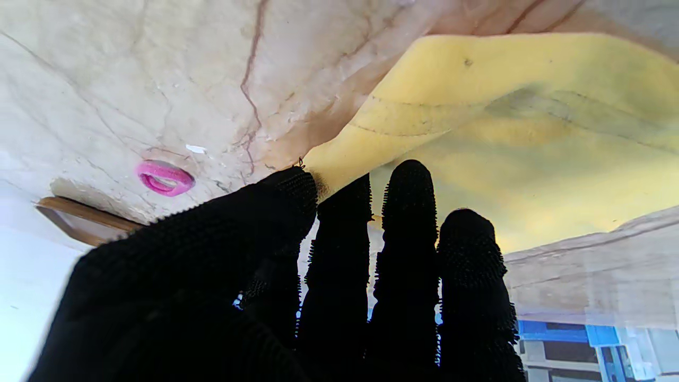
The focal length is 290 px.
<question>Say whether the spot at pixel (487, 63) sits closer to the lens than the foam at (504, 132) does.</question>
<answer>yes</answer>
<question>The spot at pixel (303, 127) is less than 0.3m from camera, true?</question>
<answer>yes</answer>
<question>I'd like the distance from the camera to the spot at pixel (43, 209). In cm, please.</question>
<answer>32.5cm</answer>
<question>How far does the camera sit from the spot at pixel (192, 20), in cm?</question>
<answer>9.0cm</answer>
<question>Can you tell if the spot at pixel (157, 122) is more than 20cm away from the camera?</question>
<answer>no</answer>
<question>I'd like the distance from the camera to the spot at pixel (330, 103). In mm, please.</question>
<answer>108mm</answer>
